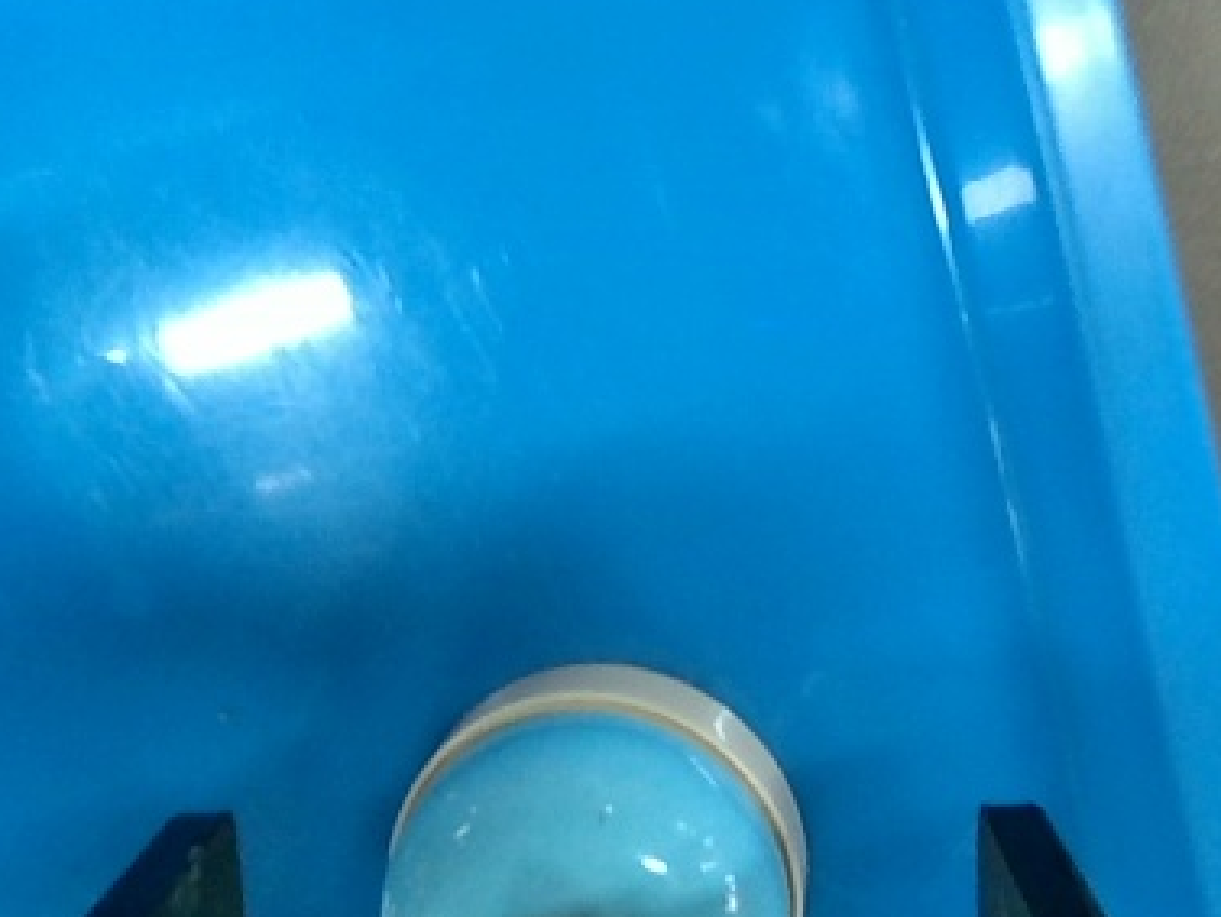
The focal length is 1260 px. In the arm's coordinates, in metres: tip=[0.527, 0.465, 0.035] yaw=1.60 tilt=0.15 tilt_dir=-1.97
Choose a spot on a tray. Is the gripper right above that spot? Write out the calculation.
Tray: pixel (399, 150)
Spot straight below the gripper: (612, 822)
Offset right in the image: about -0.038 m
Offset up in the image: about 0.093 m
Image right, in the arm's axes = (cos(yaw), sin(yaw)) = (cos(1.60), sin(1.60)) = (-0.029, 1.000)
Image up, in the arm's axes = (-sin(yaw), cos(yaw)) = (-1.000, -0.029)
Move = offset right * image right + offset up * image up = -0.038 * (-0.029, 1.000) + 0.093 * (-1.000, -0.029) = (-0.092, -0.041) m
Goal = tip + move = (0.527, 0.465) + (-0.092, -0.041) = (0.435, 0.424) m
Distance to move = sqrt((-0.092)^2 + (-0.041)^2) = 0.101 m
Lined up (within 0.02 m)? 0.101 >= 0.02, so no
